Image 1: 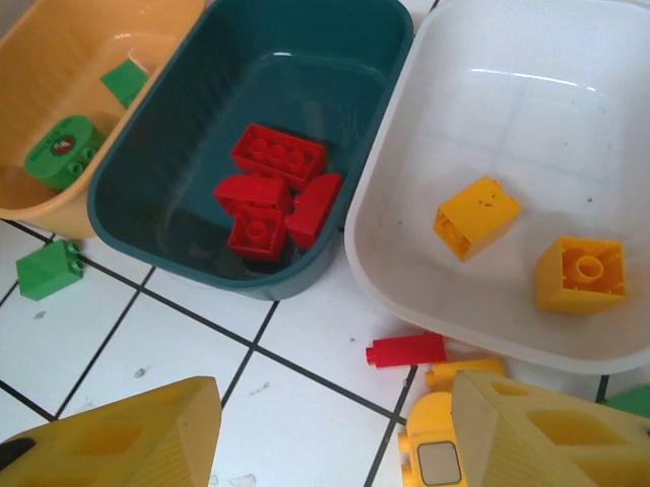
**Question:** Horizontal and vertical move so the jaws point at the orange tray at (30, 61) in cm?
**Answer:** Left: 26.3 cm and up: 6.3 cm

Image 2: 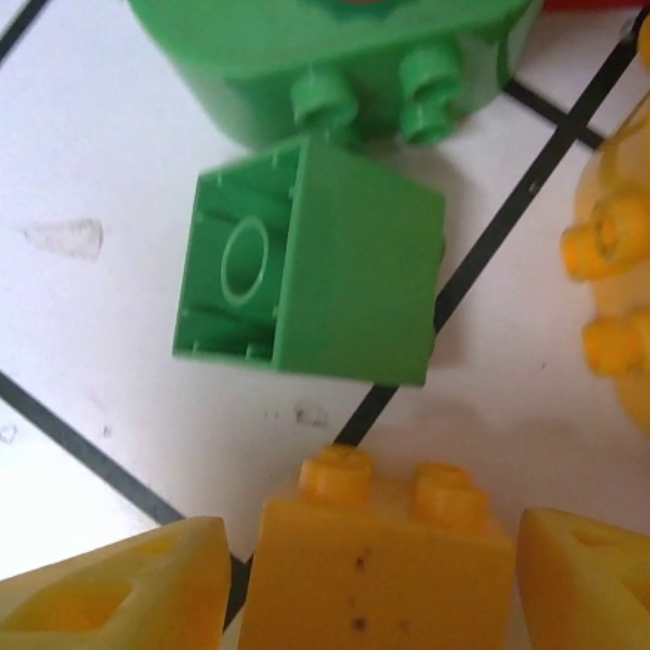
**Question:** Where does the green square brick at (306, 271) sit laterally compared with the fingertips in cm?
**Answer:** Left: 0.9 cm

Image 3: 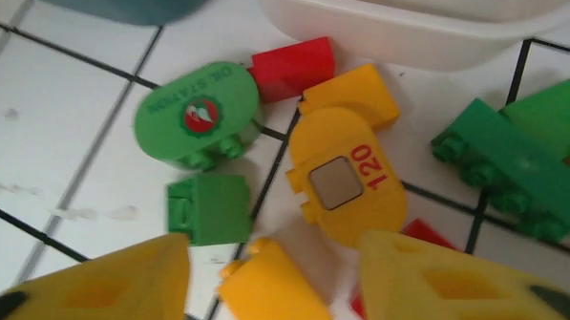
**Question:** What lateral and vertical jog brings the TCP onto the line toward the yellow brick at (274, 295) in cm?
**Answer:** Right: 0.2 cm and down: 6.1 cm

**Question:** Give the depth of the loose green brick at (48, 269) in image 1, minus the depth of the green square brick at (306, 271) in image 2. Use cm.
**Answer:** 21.8 cm

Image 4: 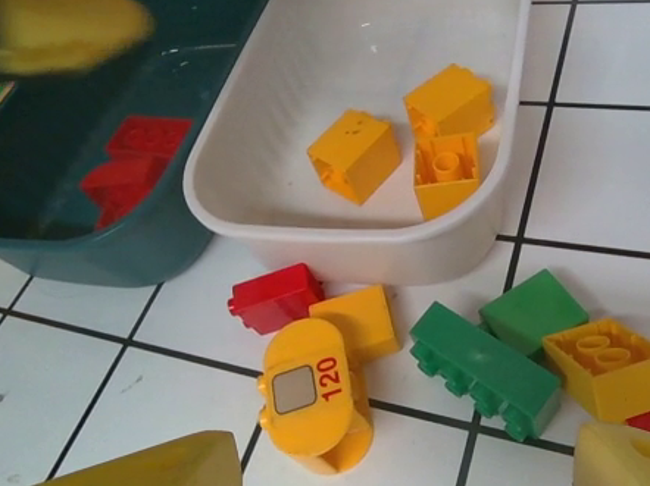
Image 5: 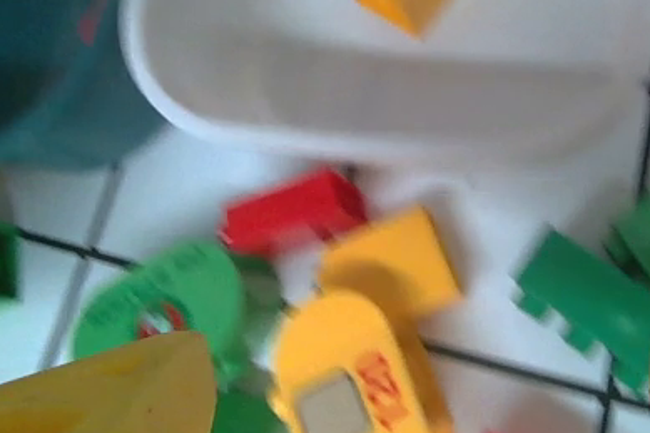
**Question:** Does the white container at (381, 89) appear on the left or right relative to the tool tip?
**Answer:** Left

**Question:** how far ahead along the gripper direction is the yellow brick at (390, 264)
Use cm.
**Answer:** Around 9.8 cm

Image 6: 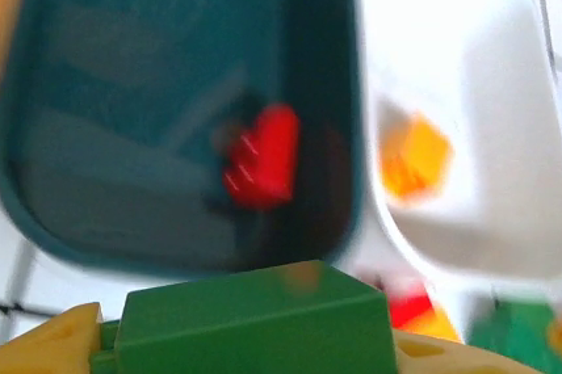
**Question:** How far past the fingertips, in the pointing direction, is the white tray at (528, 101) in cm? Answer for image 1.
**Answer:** Around 25.8 cm

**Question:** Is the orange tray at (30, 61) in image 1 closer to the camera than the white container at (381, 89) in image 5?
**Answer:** No

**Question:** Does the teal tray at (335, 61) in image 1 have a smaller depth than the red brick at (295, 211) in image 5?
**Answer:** No

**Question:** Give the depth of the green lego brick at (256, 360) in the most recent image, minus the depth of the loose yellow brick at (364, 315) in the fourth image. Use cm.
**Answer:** -21.9 cm

